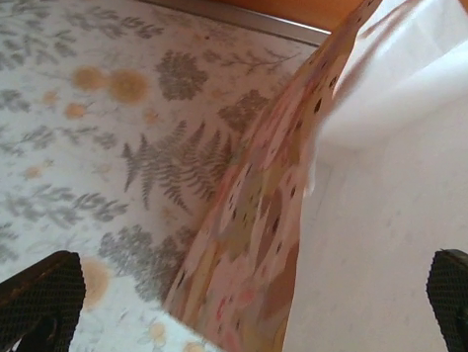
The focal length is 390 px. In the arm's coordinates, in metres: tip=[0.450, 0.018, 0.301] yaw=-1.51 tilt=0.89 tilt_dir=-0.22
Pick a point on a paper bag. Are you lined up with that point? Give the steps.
Paper bag: at (232, 290)
Where the gripper would land if lowered straight down: (156, 287)
Error right in the image ~ 0.017 m
Error up in the image ~ -0.004 m
Image right, in the arm's axes = (cos(yaw), sin(yaw)) = (cos(-1.51), sin(-1.51)) = (0.061, -0.998)
Image up, in the arm's axes = (-sin(yaw), cos(yaw)) = (0.998, 0.061)
Move = error right * image right + error up * image up = 0.017 * (0.061, -0.998) + (-0.004) * (0.998, 0.061) = (-0.003, -0.017) m
New position = tip + move = (0.450, 0.018) + (-0.003, -0.017) = (0.447, 0.001) m
Length of the move = sqrt((-0.003)**2 + (-0.017)**2) = 0.017 m
Lined up (within 0.02 m)? 0.017 < 0.02, so yes
